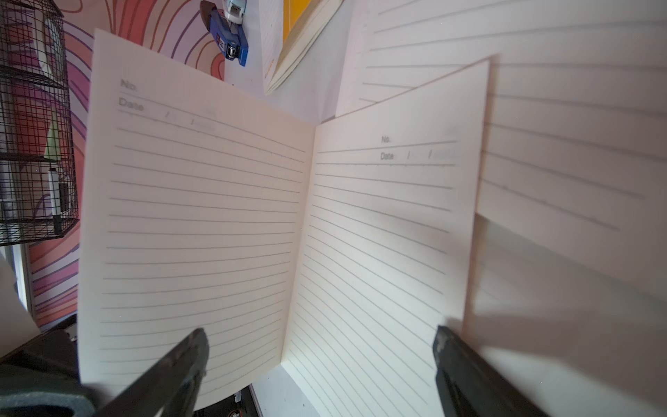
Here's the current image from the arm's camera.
left or right to line up w/ the notebook at (267, 229)?
A) right
B) left
B

If I'm looking through this camera, how far away is the notebook at (267, 229)?
A) 44 centimetres
B) 28 centimetres
C) 18 centimetres
C

Measure the sideways offset of the page at (198, 160) from the jaws.
A) right by 8 centimetres
B) left by 8 centimetres
B

I need the approach-axis distance from the fingertips to the page at (198, 160).
A) 34 centimetres
B) 16 centimetres
C) 3 centimetres
D) 7 centimetres
D

